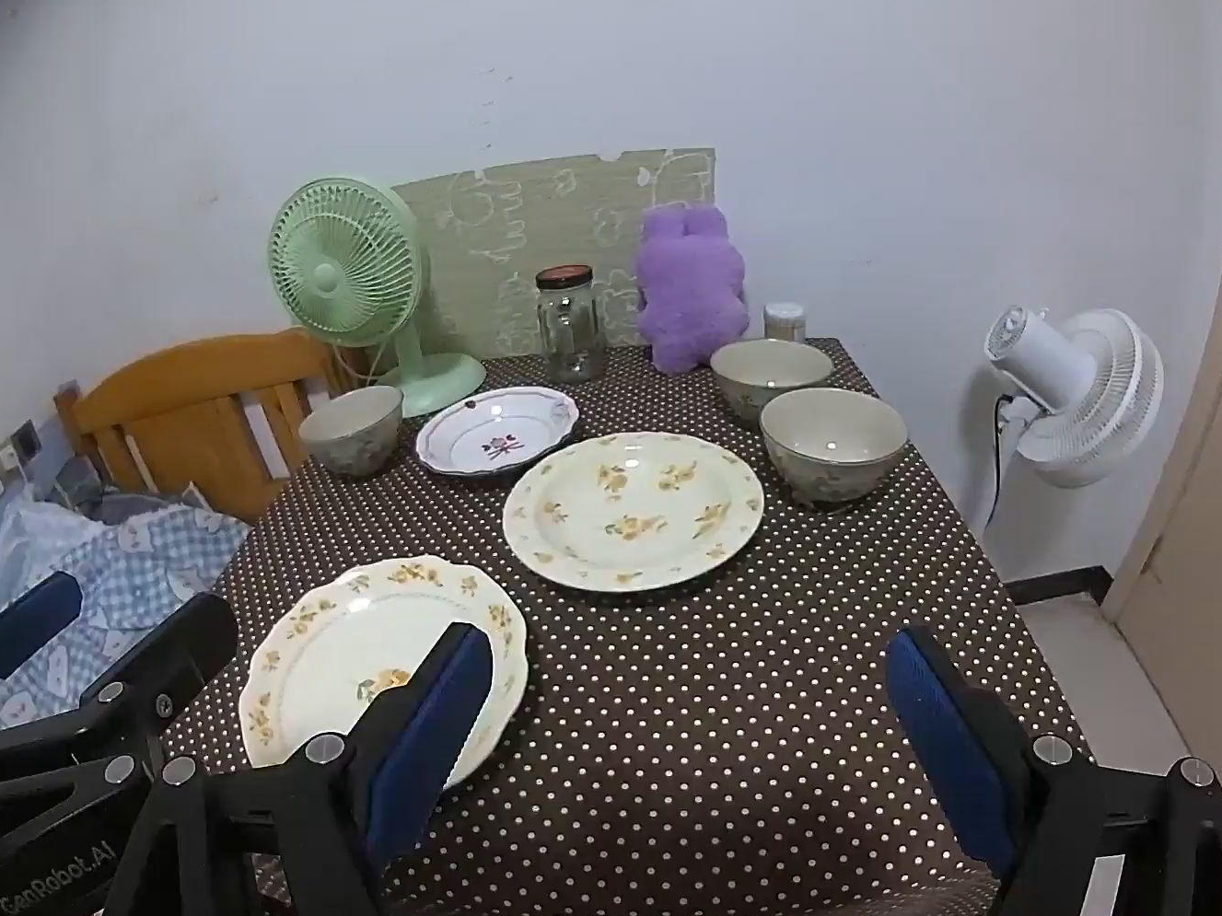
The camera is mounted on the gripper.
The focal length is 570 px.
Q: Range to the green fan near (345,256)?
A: It's 49.7 centimetres away.
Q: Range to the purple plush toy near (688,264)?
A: It's 66.7 centimetres away.
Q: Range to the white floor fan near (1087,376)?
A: It's 64.4 centimetres away.
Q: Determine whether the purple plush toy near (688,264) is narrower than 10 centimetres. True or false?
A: False
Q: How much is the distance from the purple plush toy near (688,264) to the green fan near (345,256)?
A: About 40.6 centimetres apart.
